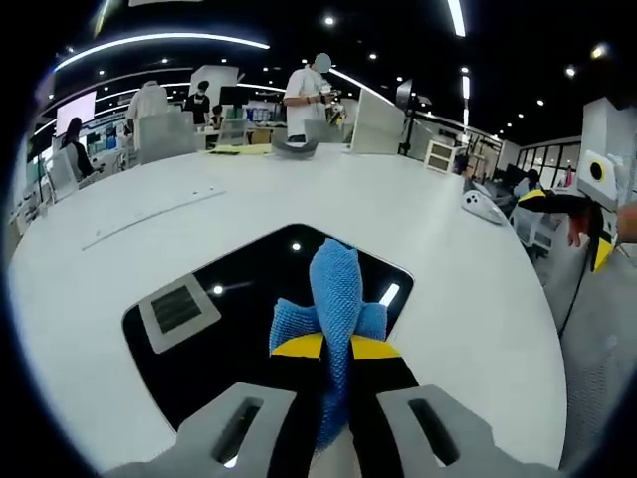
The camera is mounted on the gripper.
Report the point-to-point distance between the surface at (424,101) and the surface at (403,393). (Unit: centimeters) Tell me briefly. Close to 630.2 centimetres.
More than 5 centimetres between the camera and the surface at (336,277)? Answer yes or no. yes
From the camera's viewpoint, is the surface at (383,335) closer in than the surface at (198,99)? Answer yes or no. yes
